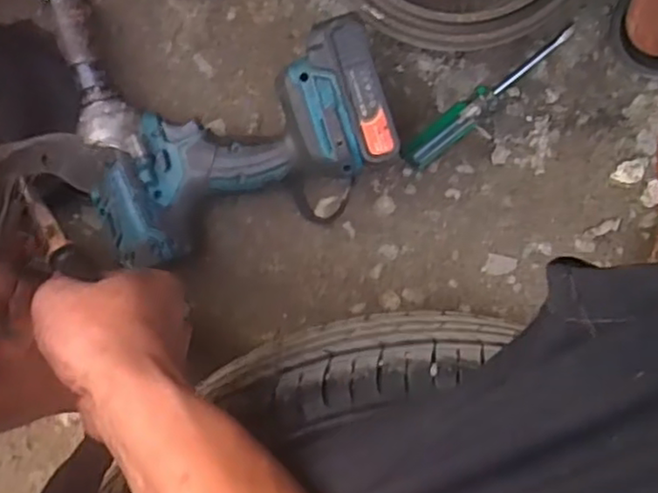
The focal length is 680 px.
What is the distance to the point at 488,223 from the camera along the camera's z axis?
576mm

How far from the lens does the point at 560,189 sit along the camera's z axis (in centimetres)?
57.5

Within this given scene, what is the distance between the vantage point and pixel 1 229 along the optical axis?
418 mm

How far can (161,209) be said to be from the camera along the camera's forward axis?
0.510 m

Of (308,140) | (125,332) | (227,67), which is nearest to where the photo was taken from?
(125,332)

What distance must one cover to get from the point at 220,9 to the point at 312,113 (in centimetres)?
13.6

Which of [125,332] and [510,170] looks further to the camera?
[510,170]

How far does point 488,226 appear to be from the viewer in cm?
57.6

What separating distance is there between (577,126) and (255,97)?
0.894ft

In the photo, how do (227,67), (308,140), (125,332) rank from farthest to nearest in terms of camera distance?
1. (227,67)
2. (308,140)
3. (125,332)

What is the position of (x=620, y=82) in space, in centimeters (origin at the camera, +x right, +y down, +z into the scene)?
(24.8, -13.9, 56.0)

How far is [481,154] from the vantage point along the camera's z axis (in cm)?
56.6

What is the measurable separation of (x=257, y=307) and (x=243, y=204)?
0.087 metres

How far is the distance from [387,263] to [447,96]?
0.488ft

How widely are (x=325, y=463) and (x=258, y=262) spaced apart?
28.4 cm

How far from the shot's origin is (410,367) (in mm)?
415

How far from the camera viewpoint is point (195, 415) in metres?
0.304

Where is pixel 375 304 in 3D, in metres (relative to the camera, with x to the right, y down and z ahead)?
(0.040, 0.048, 0.577)

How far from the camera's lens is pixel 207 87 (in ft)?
1.799

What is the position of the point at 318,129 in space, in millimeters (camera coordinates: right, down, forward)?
(-8, -83, 482)

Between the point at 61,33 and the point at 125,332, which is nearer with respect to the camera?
the point at 125,332

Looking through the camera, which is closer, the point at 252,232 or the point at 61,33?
the point at 61,33

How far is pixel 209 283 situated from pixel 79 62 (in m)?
0.197
